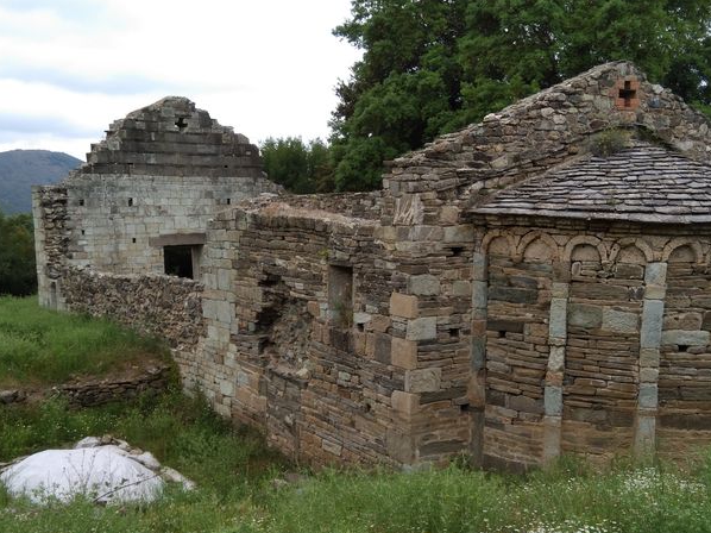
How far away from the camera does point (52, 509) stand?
619 cm

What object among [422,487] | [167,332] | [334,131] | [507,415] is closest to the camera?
[422,487]

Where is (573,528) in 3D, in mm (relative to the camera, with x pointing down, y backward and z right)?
(1851, -5264, 1539)

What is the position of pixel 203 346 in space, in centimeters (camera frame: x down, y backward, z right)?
(131, -1226, -246)

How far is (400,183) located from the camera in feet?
27.7

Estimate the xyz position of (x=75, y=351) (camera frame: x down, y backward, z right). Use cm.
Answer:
(140, -1237, -459)

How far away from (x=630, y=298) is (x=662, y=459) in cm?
168

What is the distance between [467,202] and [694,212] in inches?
91.0

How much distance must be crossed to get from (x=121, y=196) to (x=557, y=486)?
41.1 ft

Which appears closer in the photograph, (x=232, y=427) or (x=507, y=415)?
(x=507, y=415)

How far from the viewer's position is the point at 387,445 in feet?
28.4

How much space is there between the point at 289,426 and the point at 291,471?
67 cm

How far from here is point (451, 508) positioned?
5.35 m

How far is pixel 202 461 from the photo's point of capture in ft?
32.8

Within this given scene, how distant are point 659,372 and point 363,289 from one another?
3.38 metres

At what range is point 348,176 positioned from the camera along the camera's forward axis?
2180 cm

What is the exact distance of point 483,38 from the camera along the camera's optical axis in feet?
60.2

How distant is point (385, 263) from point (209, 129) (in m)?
10.3

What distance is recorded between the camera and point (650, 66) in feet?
53.7

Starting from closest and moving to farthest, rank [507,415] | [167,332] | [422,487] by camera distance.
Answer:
[422,487] → [507,415] → [167,332]

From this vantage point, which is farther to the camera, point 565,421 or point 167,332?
point 167,332

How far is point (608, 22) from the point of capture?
54.6 feet

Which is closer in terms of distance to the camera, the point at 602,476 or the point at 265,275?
the point at 602,476
